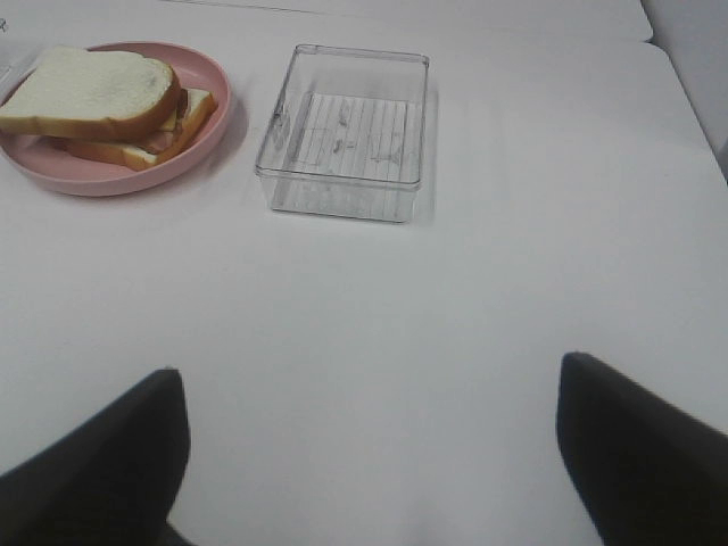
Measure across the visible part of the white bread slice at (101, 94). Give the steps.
Real span: about 13.4 cm
Edge pixels: (19, 88), (176, 100)
Span in the image = sqrt((176 - 19)^2 + (100 - 88)^2) = 157 px
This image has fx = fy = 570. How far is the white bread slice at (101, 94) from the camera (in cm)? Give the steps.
Depth = focal length * real span / span in the image = 570 * 13.4 / 157 = 48.6 cm
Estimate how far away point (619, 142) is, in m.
0.56
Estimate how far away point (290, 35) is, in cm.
66.2
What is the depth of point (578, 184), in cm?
52.0
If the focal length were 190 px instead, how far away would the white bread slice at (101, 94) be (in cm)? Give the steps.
Depth = focal length * real span / span in the image = 190 * 13.4 / 157 = 16.2 cm
